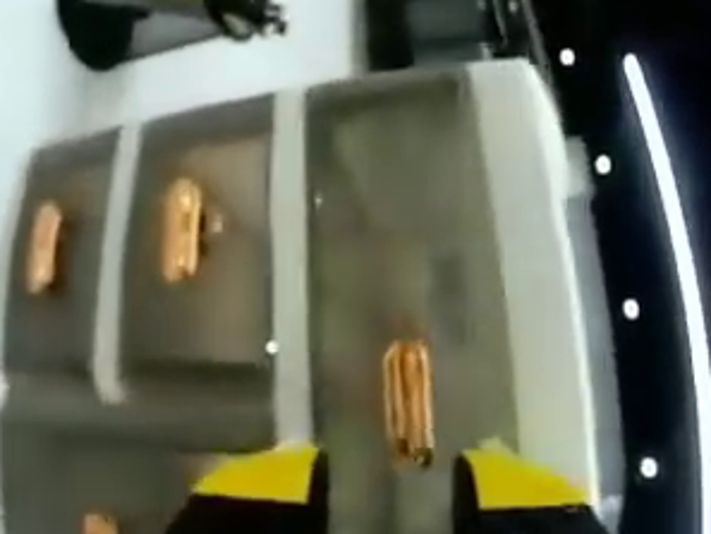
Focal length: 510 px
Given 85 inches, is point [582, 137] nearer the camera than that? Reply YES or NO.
NO
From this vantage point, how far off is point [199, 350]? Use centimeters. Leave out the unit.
15.9
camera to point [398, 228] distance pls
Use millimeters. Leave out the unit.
153
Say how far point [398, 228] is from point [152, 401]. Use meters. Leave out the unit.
0.101
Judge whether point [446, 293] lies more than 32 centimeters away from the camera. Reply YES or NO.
NO
